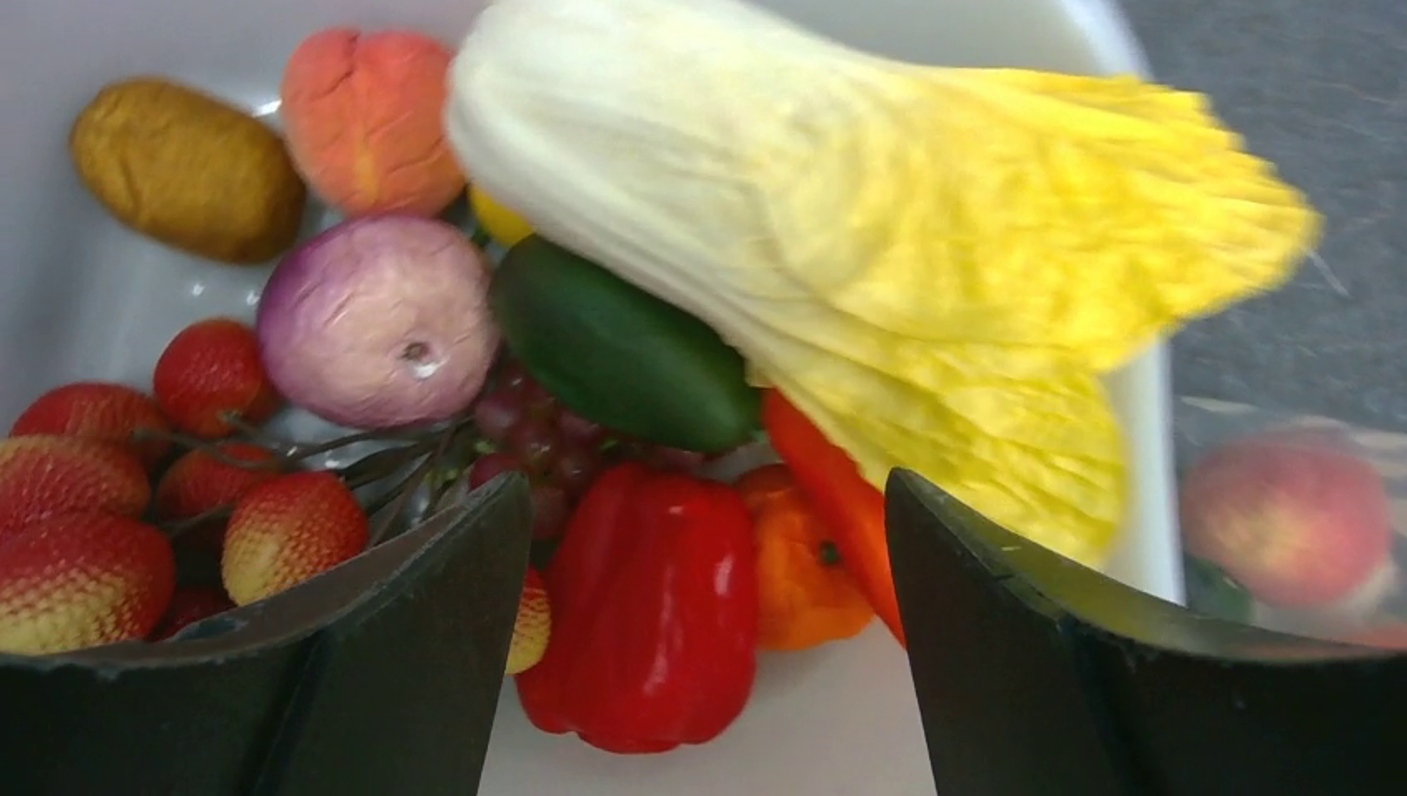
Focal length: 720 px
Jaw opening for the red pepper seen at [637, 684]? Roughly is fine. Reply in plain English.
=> The span of the red pepper seen at [637, 684] from edge to edge is 7 centimeters.
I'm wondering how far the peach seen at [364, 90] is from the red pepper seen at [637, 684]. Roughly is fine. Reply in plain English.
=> The red pepper seen at [637, 684] and the peach seen at [364, 90] are 20 centimeters apart.
